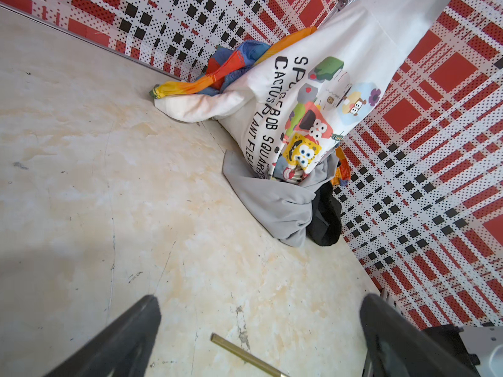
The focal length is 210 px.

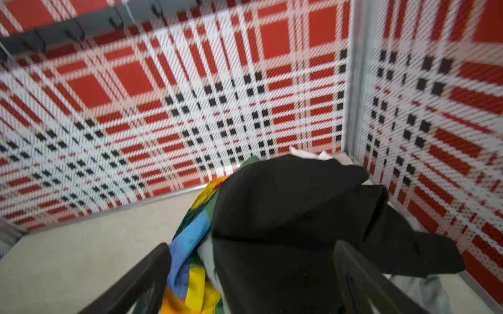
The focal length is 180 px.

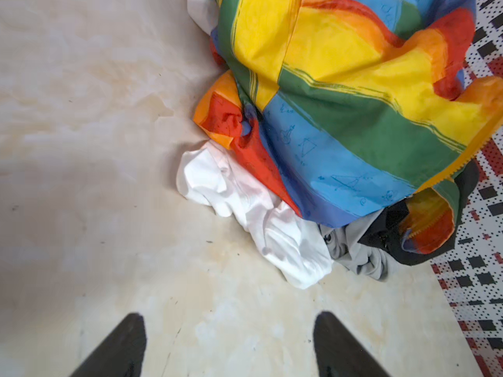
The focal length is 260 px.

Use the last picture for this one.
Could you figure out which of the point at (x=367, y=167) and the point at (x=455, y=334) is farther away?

the point at (x=455, y=334)

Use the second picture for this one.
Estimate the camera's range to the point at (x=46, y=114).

450mm

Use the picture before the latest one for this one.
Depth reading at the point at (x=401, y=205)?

441mm

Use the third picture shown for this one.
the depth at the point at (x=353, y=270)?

368mm

